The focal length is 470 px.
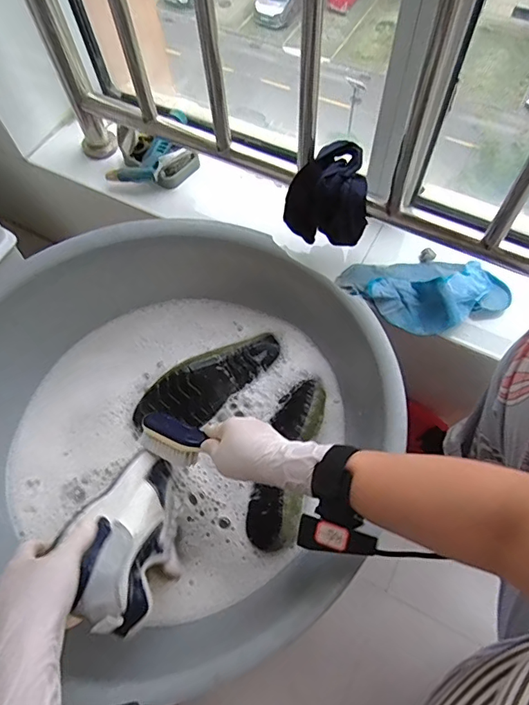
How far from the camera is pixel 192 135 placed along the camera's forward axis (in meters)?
0.66

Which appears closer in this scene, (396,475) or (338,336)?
(396,475)

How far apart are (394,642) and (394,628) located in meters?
0.02

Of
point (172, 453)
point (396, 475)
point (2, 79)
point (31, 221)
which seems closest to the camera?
point (396, 475)

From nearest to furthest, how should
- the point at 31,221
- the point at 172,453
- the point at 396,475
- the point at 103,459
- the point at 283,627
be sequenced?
the point at 396,475 → the point at 283,627 → the point at 172,453 → the point at 103,459 → the point at 31,221

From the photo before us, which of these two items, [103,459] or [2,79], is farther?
[2,79]

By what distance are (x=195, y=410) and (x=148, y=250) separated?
9.14 inches

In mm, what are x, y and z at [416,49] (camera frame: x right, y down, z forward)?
(162, -322, 499)

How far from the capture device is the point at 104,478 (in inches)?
24.34

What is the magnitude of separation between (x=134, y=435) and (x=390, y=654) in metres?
0.49

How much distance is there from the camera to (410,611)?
2.366 ft

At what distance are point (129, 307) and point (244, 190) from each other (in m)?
0.28

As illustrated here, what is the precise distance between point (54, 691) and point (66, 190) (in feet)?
2.56

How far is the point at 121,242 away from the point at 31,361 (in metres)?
0.21

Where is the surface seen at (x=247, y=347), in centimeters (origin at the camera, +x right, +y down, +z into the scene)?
(-2.5, -0.7, 67.6)

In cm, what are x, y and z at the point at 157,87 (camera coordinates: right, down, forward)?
(-23.7, -59.0, 104.8)

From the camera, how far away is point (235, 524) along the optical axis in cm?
59.0

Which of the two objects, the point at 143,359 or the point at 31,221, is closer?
the point at 143,359

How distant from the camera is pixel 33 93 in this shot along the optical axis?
0.78 metres

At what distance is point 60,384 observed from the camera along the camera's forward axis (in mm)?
669

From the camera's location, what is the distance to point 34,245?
1.07 metres

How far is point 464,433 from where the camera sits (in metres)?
0.64

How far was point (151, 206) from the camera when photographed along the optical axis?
29.59 inches
